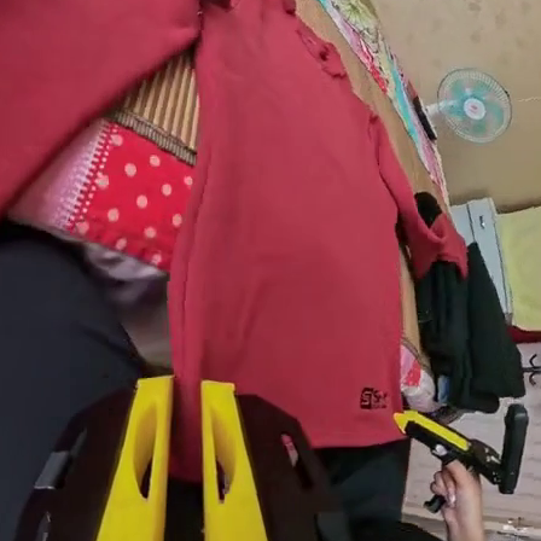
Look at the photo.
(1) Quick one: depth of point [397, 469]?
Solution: 59.6 centimetres
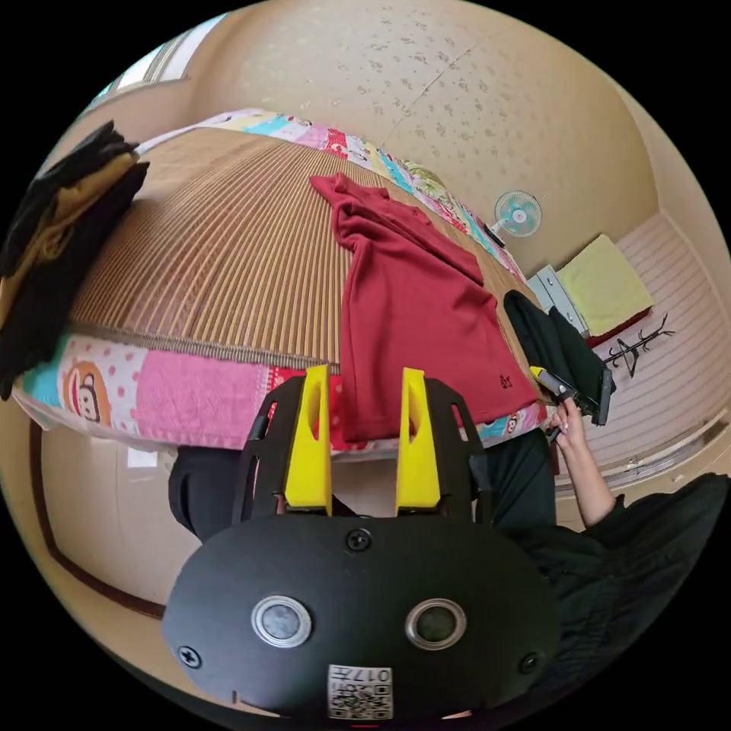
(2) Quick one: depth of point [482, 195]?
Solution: 139.3 centimetres
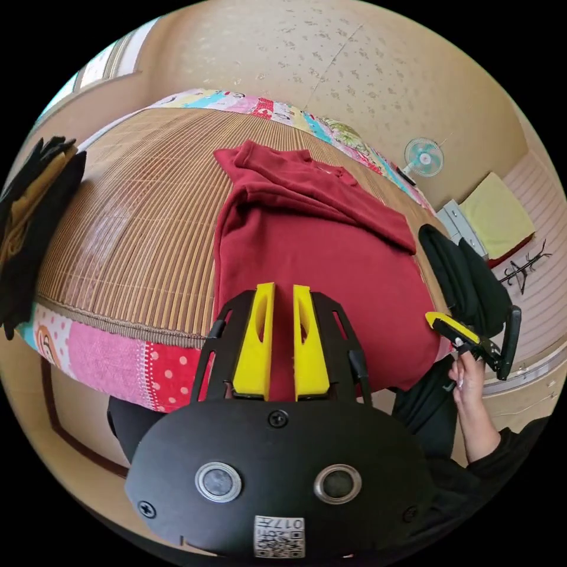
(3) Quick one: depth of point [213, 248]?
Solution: 21.2 centimetres
